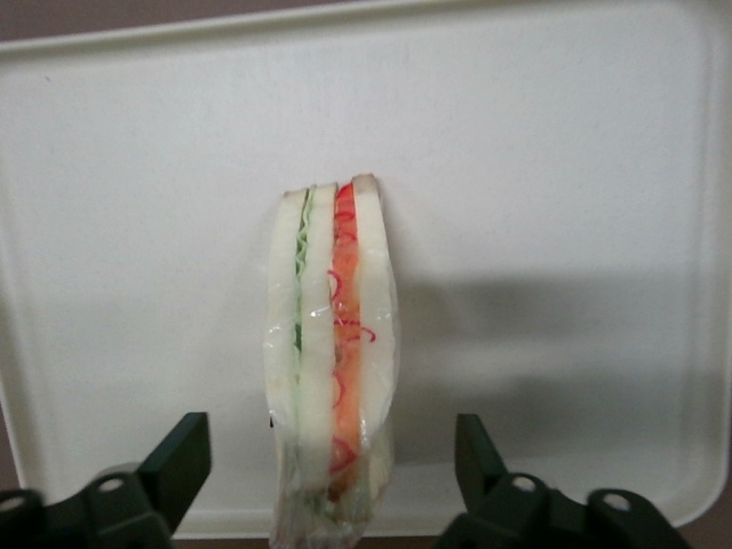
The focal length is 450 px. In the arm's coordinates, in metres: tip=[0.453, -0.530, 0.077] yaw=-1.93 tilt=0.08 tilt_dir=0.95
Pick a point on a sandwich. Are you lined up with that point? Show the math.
Sandwich: at (333, 366)
Going straight down, the gripper lands at: (336, 422)
Offset right in the image ≈ 0.001 m
Offset up in the image ≈ 0.024 m
Image right, in the arm's axes = (cos(yaw), sin(yaw)) = (cos(-1.93), sin(-1.93)) = (-0.352, -0.936)
Image up, in the arm's axes = (-sin(yaw), cos(yaw)) = (0.936, -0.352)
Move = offset right × image right + offset up × image up = 0.001 × (-0.352, -0.936) + 0.024 × (0.936, -0.352) = (0.022, -0.009) m
Goal = tip + move = (0.453, -0.530) + (0.022, -0.009) = (0.475, -0.539) m
Distance to move = √(0.022² + (-0.009)²) = 0.024 m
Lined up (within 0.02 m)? 0.024 ≥ 0.02, so no
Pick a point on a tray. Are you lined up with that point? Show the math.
Tray: at (573, 173)
Going straight down, the gripper lands at: (336, 422)
Offset right in the image ≈ 0.107 m
Offset up in the image ≈ 0.094 m
Image right, in the arm's axes = (cos(yaw), sin(yaw)) = (cos(-1.93), sin(-1.93)) = (-0.352, -0.936)
Image up, in the arm's axes = (-sin(yaw), cos(yaw)) = (0.936, -0.352)
Move = offset right × image right + offset up × image up = 0.107 × (-0.352, -0.936) + 0.094 × (0.936, -0.352) = (0.050, -0.133) m
Goal = tip + move = (0.453, -0.530) + (0.050, -0.133) = (0.503, -0.663) m
Distance to move = √(0.050² + (-0.133)²) = 0.142 m
Lined up (within 0.02 m)? 0.142 ≥ 0.02, so no
